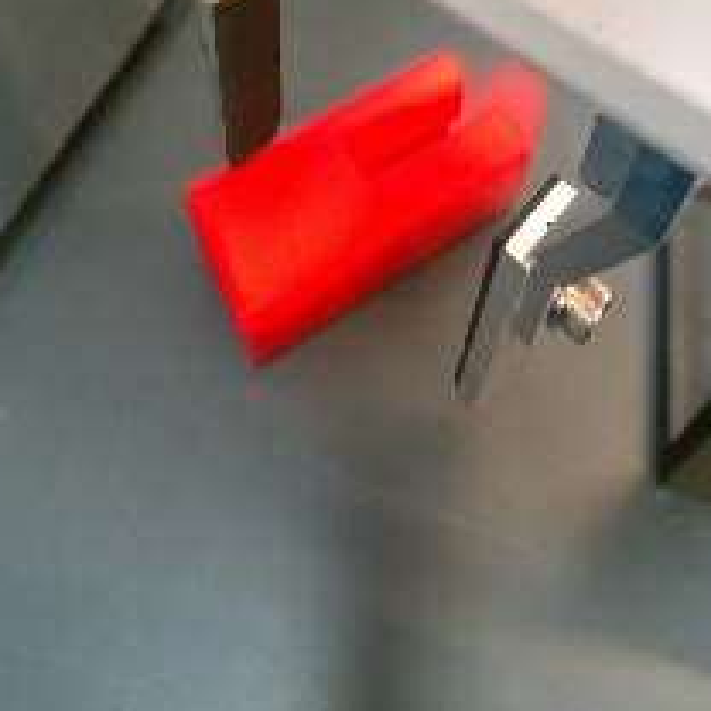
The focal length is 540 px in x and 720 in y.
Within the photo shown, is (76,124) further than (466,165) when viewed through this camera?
Yes

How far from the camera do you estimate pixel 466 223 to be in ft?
0.569

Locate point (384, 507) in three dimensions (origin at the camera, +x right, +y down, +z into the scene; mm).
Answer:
(7, 30, 142)

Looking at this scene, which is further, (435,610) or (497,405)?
(497,405)

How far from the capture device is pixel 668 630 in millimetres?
131

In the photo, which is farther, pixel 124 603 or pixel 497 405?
pixel 497 405

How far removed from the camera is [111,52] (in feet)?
0.673

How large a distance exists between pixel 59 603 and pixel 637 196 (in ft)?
0.474

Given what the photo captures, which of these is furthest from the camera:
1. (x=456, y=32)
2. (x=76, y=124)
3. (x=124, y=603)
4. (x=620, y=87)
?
(x=456, y=32)

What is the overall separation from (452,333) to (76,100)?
0.500ft

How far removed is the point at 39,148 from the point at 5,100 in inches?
0.60

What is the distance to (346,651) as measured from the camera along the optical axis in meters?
0.128

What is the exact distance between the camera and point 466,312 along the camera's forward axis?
0.168 metres

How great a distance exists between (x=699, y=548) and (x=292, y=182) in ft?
0.432

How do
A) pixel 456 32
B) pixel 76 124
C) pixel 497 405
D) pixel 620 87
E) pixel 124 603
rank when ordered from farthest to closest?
1. pixel 456 32
2. pixel 76 124
3. pixel 497 405
4. pixel 124 603
5. pixel 620 87

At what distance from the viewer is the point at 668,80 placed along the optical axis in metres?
0.060

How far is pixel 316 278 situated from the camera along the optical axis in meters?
0.150

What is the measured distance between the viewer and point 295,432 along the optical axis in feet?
0.495

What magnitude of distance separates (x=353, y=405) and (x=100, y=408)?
75 mm

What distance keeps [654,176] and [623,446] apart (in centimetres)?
7.8

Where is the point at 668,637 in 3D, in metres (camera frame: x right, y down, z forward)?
(0.073, 0.050, 0.130)

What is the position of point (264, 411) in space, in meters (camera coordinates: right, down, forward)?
(-0.026, 0.012, 0.153)

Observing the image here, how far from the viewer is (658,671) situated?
0.418ft
